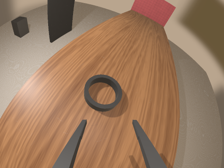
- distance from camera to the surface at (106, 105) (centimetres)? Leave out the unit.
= 21.9
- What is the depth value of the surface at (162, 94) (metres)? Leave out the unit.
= 0.328
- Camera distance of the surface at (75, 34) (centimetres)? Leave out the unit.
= 183.0
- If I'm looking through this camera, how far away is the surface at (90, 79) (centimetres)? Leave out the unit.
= 24.6
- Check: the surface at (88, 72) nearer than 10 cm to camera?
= no
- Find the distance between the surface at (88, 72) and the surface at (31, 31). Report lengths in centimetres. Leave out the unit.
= 260.9
